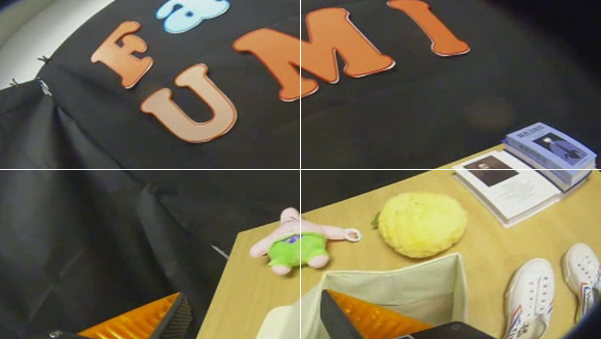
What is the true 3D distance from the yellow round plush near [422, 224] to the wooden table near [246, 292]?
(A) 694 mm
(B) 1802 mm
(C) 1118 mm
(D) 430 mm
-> D
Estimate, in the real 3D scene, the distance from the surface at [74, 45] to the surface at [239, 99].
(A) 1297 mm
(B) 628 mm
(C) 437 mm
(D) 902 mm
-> B
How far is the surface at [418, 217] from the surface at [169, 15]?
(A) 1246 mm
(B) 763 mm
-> B
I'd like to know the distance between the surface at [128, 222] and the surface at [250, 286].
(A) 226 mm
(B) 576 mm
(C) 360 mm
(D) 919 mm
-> B
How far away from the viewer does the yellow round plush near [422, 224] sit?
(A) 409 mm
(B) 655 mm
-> A
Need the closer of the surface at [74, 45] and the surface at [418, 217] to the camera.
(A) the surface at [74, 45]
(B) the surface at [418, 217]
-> B
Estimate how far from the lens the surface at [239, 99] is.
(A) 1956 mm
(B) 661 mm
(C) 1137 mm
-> B
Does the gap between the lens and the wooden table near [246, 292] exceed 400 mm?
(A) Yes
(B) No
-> A
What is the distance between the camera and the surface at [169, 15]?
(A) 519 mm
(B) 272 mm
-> A
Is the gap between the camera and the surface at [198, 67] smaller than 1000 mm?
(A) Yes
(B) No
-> A
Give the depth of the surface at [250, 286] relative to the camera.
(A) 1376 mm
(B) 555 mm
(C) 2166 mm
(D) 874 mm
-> B
